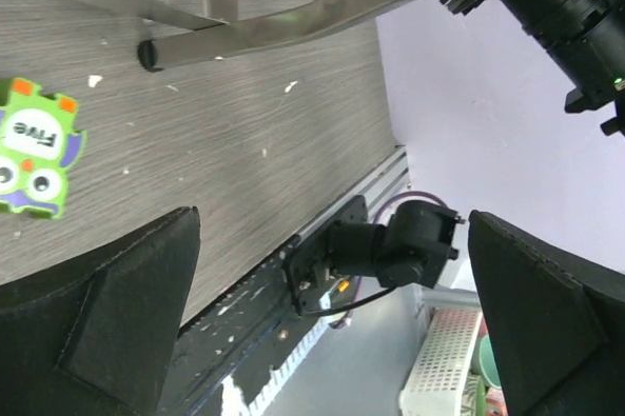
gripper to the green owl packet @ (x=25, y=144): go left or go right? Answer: Left
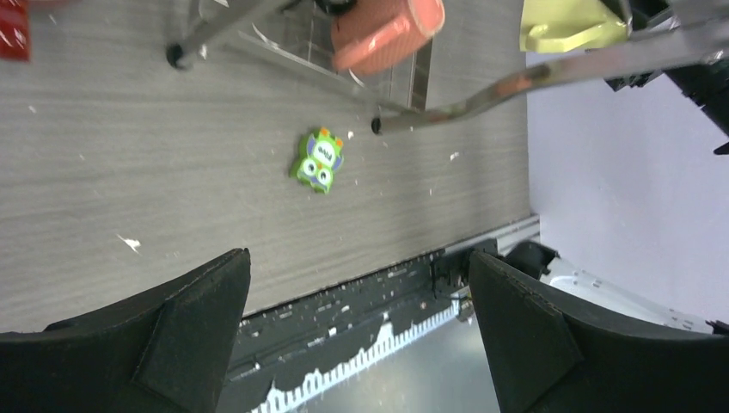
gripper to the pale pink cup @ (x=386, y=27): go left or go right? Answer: Right
